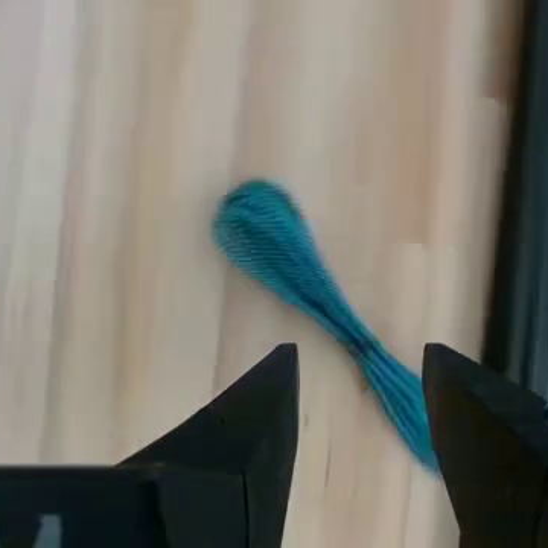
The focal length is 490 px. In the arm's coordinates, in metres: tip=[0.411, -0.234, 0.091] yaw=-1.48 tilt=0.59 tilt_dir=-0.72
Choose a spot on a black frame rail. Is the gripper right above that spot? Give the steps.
Black frame rail: pixel (530, 227)
Spot straight below the gripper: (243, 330)
Offset right in the picture ≈ 0.146 m
Offset up in the picture ≈ 0.048 m
Picture right, in the arm's axes = (cos(yaw), sin(yaw)) = (cos(-1.48), sin(-1.48)) = (0.091, -0.996)
Picture up, in the arm's axes = (-sin(yaw), cos(yaw)) = (0.996, 0.091)
Move = offset right * picture right + offset up * picture up = 0.146 * (0.091, -0.996) + 0.048 * (0.996, 0.091) = (0.061, -0.141) m
New position = tip + move = (0.411, -0.234) + (0.061, -0.141) = (0.472, -0.375) m
Length of the move = sqrt(0.061^2 + (-0.141)^2) = 0.154 m
Lined up (within 0.02 m)? 0.154 >= 0.02, so no
